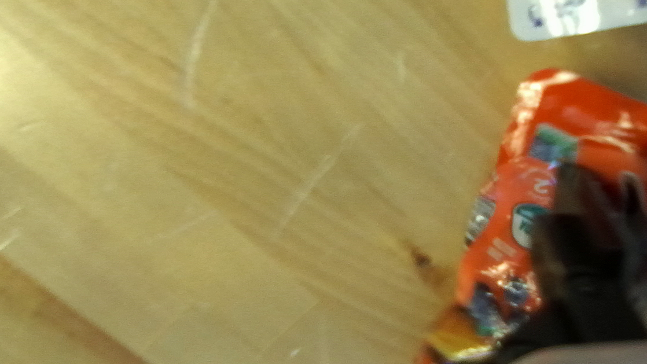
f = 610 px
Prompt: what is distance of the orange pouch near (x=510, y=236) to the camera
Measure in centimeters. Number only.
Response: 16

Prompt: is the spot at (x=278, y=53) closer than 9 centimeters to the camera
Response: nope

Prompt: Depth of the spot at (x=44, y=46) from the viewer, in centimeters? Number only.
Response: 18

